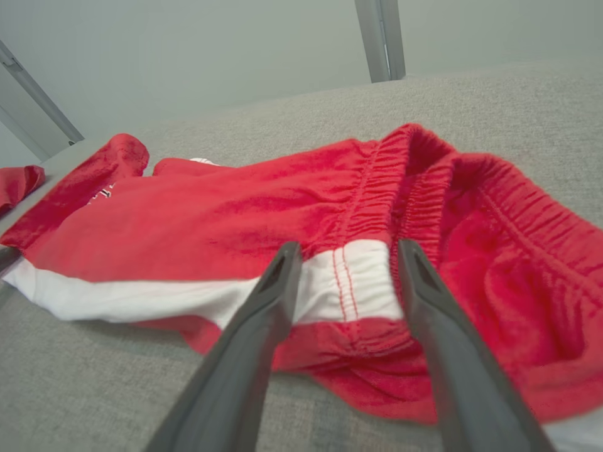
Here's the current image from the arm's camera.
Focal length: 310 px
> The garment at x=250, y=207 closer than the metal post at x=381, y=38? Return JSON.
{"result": true}
